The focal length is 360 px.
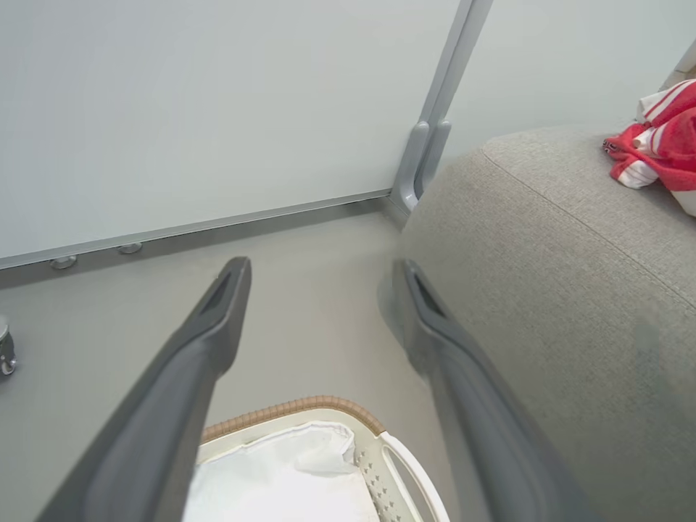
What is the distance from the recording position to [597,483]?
1.193 feet

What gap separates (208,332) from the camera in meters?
0.08

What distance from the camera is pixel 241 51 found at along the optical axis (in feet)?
1.45

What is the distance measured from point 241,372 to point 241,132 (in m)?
0.36

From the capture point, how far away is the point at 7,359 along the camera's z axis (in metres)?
0.40

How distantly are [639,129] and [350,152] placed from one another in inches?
16.44

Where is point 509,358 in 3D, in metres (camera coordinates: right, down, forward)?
(0.181, 0.109, 0.418)

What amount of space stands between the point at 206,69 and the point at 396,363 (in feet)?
1.67

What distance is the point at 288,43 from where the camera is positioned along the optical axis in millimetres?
469

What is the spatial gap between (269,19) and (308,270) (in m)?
0.41

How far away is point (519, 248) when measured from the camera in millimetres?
390

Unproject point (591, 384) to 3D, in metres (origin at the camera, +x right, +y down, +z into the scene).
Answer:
(0.227, 0.116, 0.351)

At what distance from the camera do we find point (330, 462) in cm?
37.2

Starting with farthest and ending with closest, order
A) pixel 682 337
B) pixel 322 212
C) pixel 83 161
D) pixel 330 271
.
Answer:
pixel 322 212
pixel 330 271
pixel 83 161
pixel 682 337

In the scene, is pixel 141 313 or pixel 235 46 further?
pixel 141 313

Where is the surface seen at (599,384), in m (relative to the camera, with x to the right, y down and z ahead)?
(0.230, 0.114, 0.345)

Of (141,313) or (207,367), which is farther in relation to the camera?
(141,313)

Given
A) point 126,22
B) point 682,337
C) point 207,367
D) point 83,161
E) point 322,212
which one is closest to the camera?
point 207,367

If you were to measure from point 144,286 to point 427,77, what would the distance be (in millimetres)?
622

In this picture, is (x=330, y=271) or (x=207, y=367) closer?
(x=207, y=367)

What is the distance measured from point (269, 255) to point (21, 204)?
390mm

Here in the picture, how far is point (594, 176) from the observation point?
39.4cm

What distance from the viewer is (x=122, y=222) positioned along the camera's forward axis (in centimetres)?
51.2
